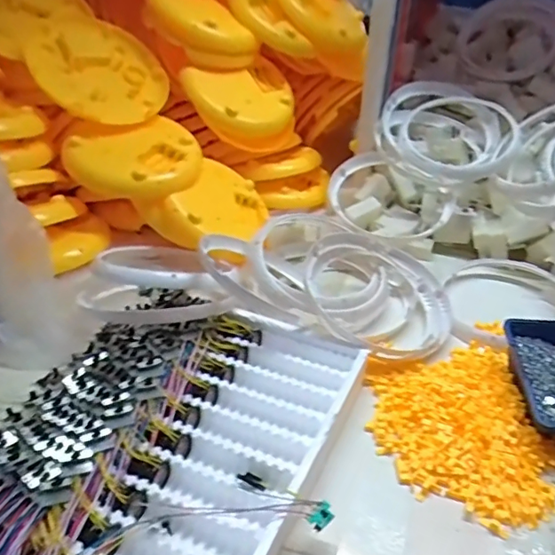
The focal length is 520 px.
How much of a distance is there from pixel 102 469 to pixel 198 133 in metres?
0.604

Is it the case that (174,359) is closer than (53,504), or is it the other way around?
(53,504)

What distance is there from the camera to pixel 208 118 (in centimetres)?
81.5

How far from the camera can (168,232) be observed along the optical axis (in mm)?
745

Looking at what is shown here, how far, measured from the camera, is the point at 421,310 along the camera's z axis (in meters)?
0.671

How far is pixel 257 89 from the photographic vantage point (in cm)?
85.7

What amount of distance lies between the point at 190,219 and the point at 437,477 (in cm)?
45.7

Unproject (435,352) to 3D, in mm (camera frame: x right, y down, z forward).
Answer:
(187, 88, 601)

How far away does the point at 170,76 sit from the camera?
845 millimetres

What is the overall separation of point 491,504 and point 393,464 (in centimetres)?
9.2

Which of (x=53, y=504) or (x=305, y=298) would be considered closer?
(x=53, y=504)

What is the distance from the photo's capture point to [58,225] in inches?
29.85

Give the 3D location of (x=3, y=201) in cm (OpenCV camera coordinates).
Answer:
(-27.4, -7.5, 55.5)

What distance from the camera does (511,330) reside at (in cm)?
55.8

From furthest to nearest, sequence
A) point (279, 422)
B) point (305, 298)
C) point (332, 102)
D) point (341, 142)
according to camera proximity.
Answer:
point (341, 142) > point (332, 102) > point (305, 298) > point (279, 422)

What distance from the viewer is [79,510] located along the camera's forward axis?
1.339 feet

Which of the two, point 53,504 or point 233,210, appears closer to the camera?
point 53,504

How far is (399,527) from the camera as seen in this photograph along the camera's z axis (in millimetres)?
427

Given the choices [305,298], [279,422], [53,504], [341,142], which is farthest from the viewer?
[341,142]

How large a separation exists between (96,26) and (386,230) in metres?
0.530

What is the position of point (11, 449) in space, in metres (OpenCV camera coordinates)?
(-0.211, 0.138, 0.427)

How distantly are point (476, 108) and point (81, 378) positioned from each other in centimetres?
71.0

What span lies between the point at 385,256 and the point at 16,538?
51.0 centimetres
